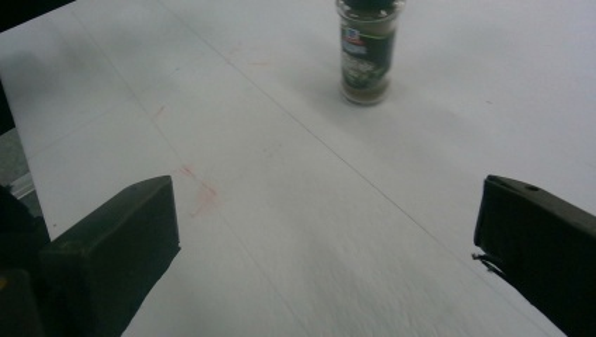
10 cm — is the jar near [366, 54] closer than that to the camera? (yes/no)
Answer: no
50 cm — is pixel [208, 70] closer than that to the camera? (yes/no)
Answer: yes
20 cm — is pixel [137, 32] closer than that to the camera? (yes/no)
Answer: no
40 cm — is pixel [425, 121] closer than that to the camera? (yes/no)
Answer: yes
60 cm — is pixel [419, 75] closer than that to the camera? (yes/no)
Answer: yes
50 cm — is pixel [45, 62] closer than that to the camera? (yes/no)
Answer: yes
